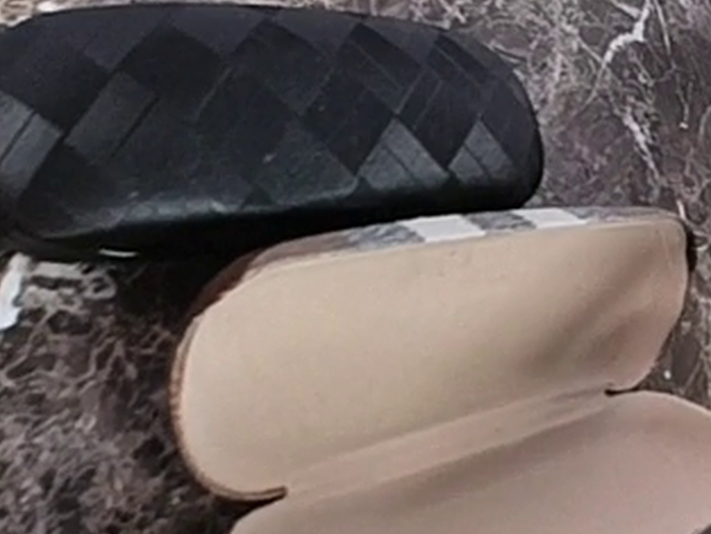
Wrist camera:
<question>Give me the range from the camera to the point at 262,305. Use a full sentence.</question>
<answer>The picture puts the point at 262,305 at a depth of 0.149 m.</answer>
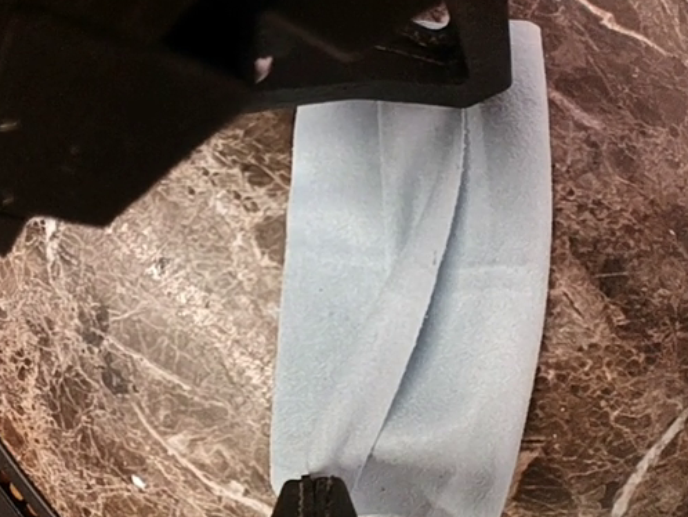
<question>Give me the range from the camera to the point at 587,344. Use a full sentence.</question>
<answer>The picture puts the point at 587,344 at a depth of 0.110 m.</answer>
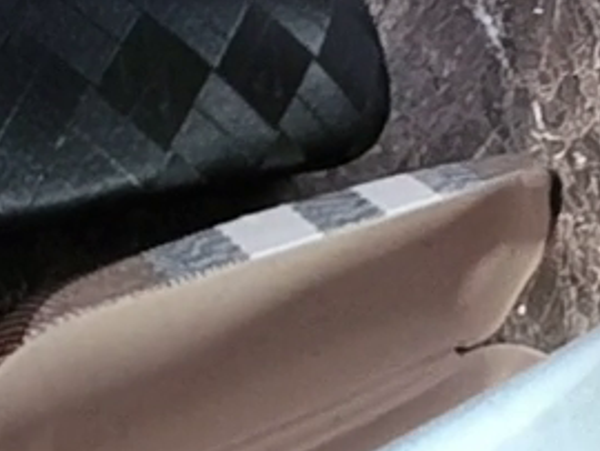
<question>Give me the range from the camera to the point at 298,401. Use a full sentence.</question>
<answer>The picture puts the point at 298,401 at a depth of 0.173 m.</answer>
